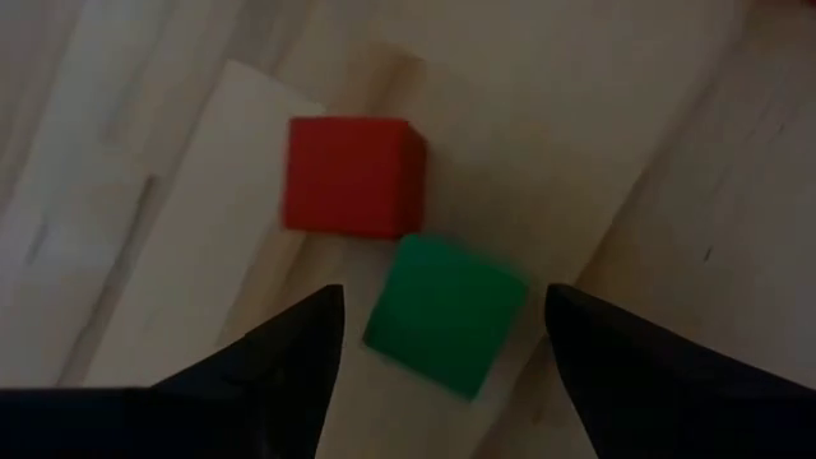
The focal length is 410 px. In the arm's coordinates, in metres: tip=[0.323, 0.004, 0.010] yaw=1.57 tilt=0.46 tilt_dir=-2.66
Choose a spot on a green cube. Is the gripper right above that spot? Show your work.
Green cube: at (445, 313)
Going straight down, the gripper lands at: (449, 305)
Gap right in the picture ~ 0.001 m
Gap up in the picture ~ 0.000 m
Picture right, in the arm's axes = (cos(yaw), sin(yaw)) = (cos(1.57), sin(1.57)) = (0.001, 1.000)
Picture up, in the arm's axes = (-sin(yaw), cos(yaw)) = (-1.000, 0.001)
Move = gap right * picture right + gap up * picture up = 0.001 * (0.001, 1.000) + 0.000 * (-1.000, 0.001) = (0.000, 0.001) m
Goal = tip + move = (0.323, 0.004) + (0.000, 0.001) = (0.323, 0.005) m
Length of the move = sqrt(0.000**2 + 0.001**2) = 0.001 m
Lined up (within 0.02 m)? 0.001 < 0.02, so yes
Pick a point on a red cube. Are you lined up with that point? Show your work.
Red cube: at (352, 176)
Going straight down, the gripper lands at: (449, 305)
Gap right in the picture ~ -0.021 m
Gap up in the picture ~ 0.032 m
Picture right, in the arm's axes = (cos(yaw), sin(yaw)) = (cos(1.57), sin(1.57)) = (0.001, 1.000)
Picture up, in the arm's axes = (-sin(yaw), cos(yaw)) = (-1.000, 0.001)
Move = gap right * picture right + gap up * picture up = -0.021 * (0.001, 1.000) + 0.032 * (-1.000, 0.001) = (-0.032, -0.021) m
Goal = tip + move = (0.323, 0.004) + (-0.032, -0.021) = (0.291, -0.017) m
Length of the move = sqrt((-0.032)**2 + (-0.021)**2) = 0.038 m
Lined up (within 0.02 m)? 0.038 >= 0.02, so no
